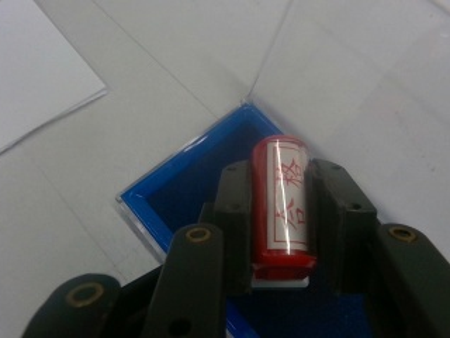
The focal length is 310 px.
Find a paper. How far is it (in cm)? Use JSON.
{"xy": [26, 78], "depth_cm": 18.2}
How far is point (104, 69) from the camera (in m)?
0.189
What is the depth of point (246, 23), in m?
0.213
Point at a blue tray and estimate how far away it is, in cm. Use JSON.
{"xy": [163, 200], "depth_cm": 14.4}
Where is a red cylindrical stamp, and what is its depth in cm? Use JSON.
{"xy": [284, 261], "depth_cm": 8.5}
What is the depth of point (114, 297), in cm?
5.7
